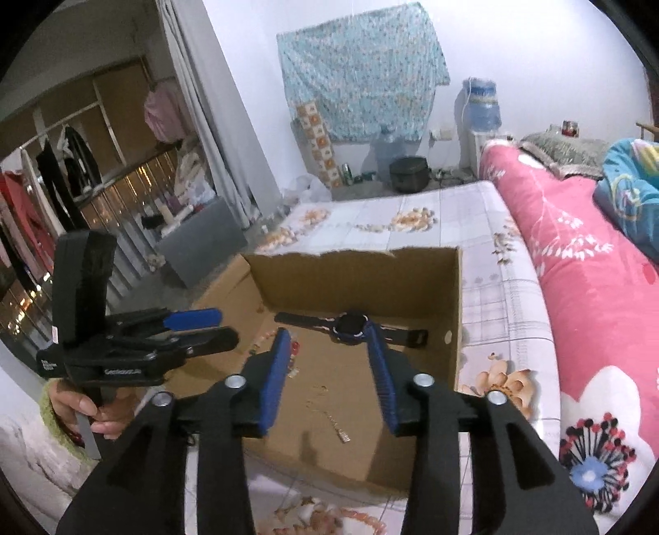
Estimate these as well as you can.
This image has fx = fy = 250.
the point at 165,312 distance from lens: 20.3 cm.
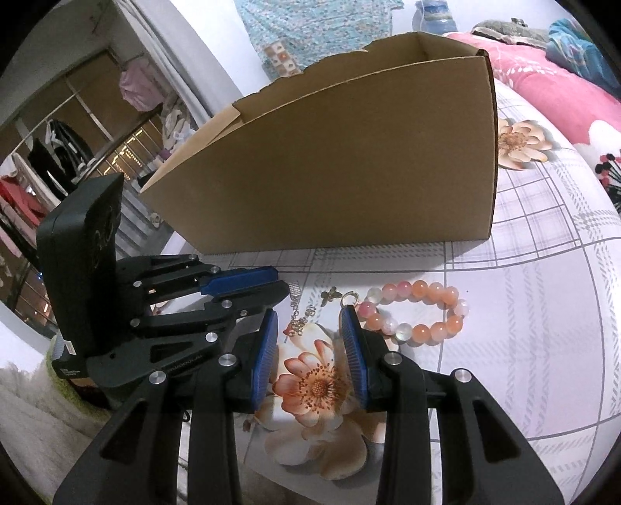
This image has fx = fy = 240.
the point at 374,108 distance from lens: 8.2 cm.
